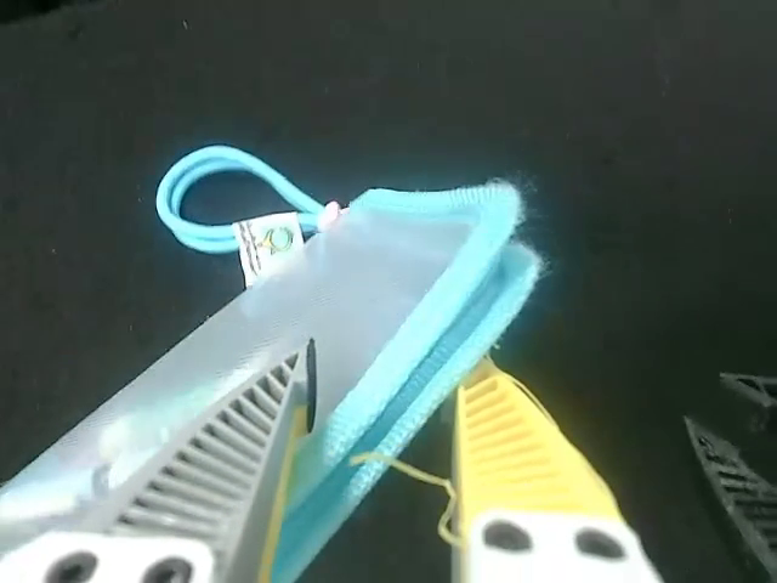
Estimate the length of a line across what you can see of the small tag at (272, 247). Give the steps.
Actual size ≈ 3.2 cm
Edges: (239, 255), (302, 241)
Size in the image = √((302 - 239)² + (255 - 241)²) = 65 px
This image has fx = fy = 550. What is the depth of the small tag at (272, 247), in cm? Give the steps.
Distance = focal length · actual size / size in the image = 550 · 3.2 / 65 = 27.1 cm
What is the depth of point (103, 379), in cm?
24.4
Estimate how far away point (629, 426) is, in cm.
23.8
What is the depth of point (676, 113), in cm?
31.9
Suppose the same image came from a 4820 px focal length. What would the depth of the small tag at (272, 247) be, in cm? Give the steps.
Distance = focal length · actual size / size in the image = 4820 · 3.2 / 65 = 237.3 cm
